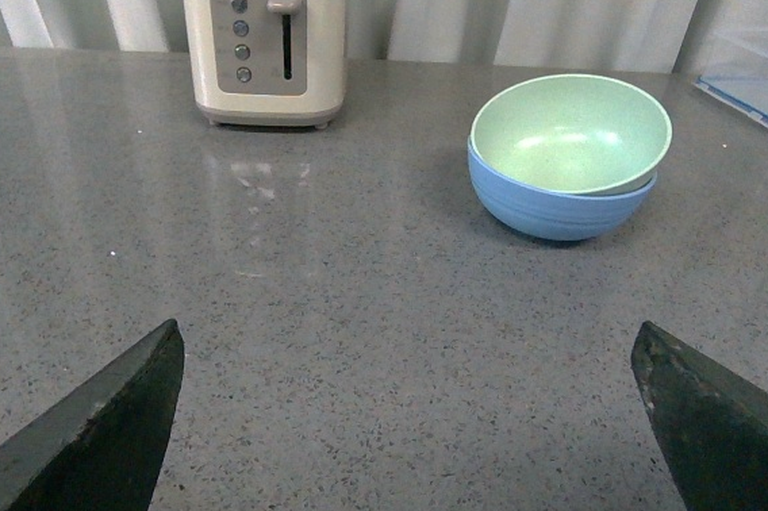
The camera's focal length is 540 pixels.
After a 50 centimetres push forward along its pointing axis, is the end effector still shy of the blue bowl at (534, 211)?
No

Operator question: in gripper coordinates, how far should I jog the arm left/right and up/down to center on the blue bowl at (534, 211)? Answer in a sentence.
To line the gripper up with the blue bowl at (534, 211) in its own frame, it should move 11.3 centimetres right and 10.2 centimetres down.

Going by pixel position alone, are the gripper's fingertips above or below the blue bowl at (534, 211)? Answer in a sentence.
In the photo, the gripper's fingertips are below the blue bowl at (534, 211).

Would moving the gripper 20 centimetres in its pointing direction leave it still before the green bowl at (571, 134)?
Yes

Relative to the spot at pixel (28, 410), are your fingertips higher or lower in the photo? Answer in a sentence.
The fingertips are higher in the photo.

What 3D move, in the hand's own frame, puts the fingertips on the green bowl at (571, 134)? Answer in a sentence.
Move the gripper 17.0 centimetres right, 8.5 centimetres down and 34.0 centimetres forward.

